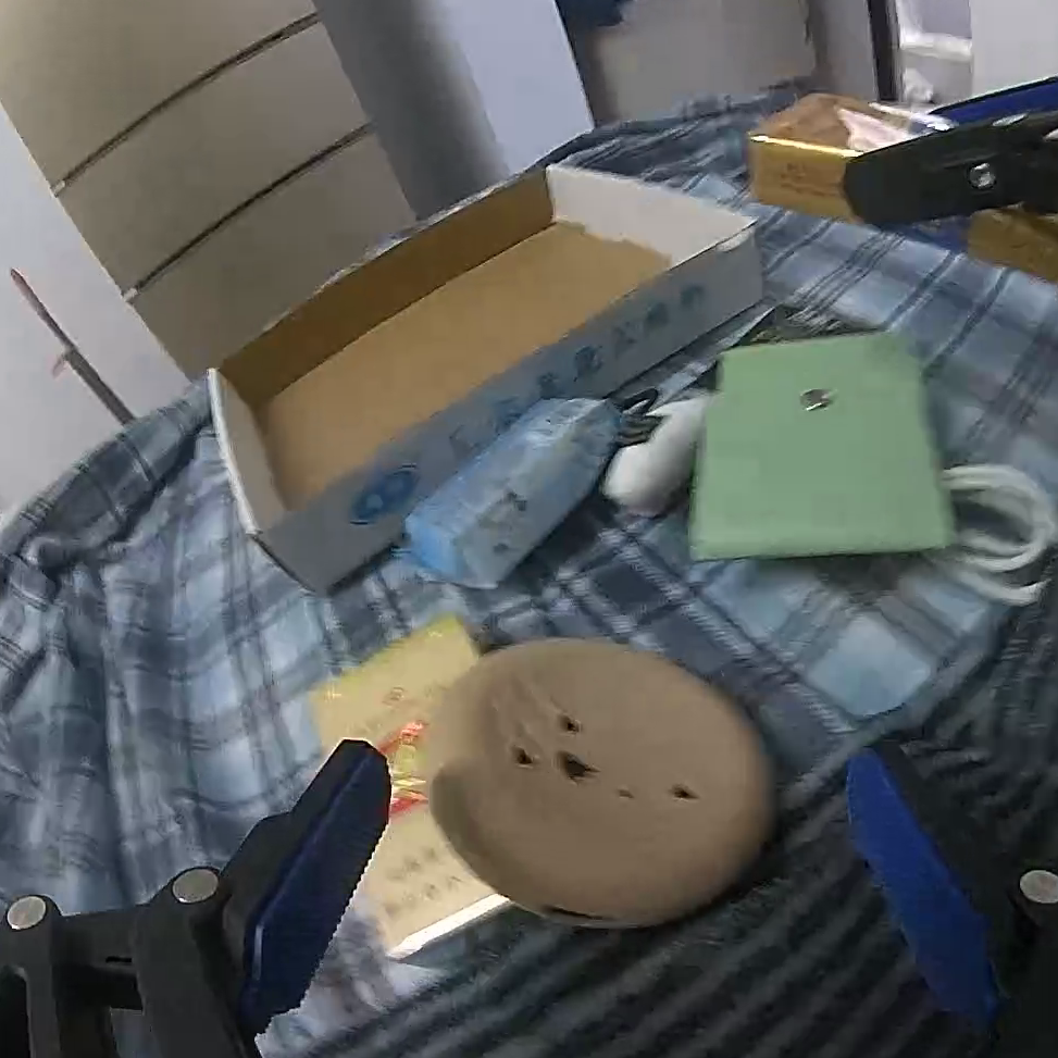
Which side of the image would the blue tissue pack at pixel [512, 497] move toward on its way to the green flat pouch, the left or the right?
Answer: right
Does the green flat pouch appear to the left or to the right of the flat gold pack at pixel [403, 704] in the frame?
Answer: right
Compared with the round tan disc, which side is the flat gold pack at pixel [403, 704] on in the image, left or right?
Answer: left
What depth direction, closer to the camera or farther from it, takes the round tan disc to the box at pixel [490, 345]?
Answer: farther
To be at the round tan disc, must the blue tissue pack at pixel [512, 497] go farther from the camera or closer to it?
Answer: closer
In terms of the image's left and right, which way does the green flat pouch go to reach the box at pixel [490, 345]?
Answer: left
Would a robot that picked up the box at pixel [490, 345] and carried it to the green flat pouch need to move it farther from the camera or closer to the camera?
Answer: closer
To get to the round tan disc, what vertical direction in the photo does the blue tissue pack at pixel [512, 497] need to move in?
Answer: down
